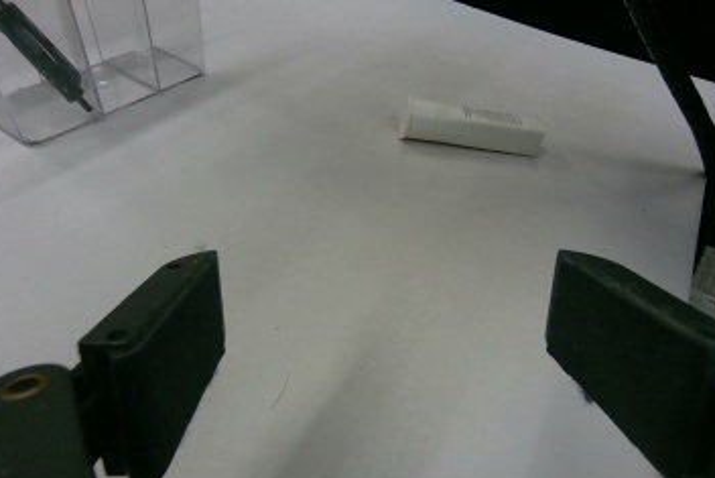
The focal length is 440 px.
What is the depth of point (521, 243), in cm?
22.9
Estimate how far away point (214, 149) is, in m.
0.250
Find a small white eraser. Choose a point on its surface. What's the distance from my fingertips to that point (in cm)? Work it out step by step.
Where the fingertips would meet: at (391, 269), depth ≈ 11.2 cm
Small white eraser: at (439, 123), depth ≈ 26.6 cm
Forward = object depth − fingertip depth = 26.6 − 11.2 = 15.4 cm
Right of the fingertips ≈ 4.4 cm
Down from the fingertips ≈ -7.9 cm
Straight-line distance = √(forward² + right² + down²) = √(15.4² + 4.4² + (-7.9)²) = 17.9 cm
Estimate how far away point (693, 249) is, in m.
0.244
